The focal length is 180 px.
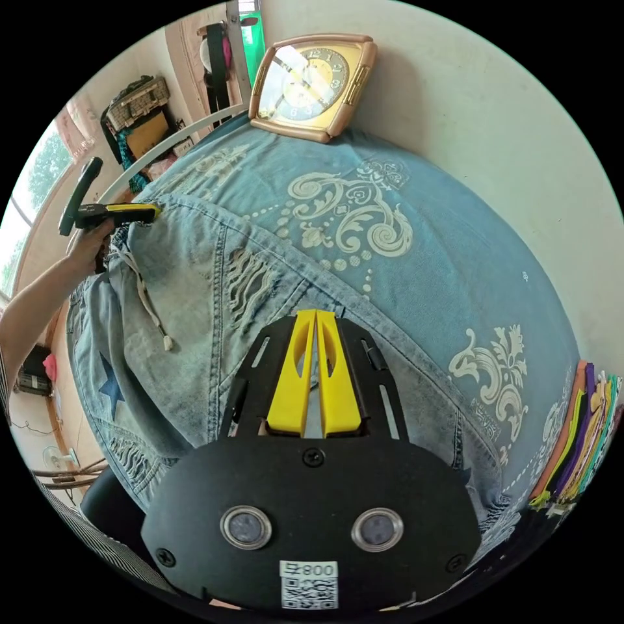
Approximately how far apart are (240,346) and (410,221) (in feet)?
0.950

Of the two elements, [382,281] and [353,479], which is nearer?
[353,479]

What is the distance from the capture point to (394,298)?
0.202 m

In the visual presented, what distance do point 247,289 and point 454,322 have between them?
26.0 cm

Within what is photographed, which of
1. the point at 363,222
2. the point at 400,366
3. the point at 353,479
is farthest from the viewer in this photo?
the point at 363,222

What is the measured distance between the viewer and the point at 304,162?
281 millimetres

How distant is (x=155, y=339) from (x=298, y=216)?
254 millimetres

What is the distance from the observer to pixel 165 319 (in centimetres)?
18.8

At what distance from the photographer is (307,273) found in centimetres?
21.0

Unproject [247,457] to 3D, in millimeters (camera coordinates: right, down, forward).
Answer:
(-20, 42, 43)

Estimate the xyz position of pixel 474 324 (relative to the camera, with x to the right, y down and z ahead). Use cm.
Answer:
(21.6, 0.9, 18.9)

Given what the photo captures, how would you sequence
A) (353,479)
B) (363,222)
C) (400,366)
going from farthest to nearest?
(363,222), (400,366), (353,479)

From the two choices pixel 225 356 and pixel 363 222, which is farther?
pixel 363 222

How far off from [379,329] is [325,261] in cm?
10.3

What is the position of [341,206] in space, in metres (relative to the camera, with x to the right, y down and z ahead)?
(0.040, -0.166, 0.242)

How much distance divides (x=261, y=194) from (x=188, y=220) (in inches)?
5.17

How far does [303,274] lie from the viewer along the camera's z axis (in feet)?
0.691

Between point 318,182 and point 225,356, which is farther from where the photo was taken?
point 318,182

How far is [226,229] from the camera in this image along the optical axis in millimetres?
233

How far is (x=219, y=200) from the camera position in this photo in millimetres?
259

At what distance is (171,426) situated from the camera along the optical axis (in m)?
0.152

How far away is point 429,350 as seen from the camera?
0.185 m

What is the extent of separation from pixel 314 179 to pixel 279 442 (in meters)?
0.352
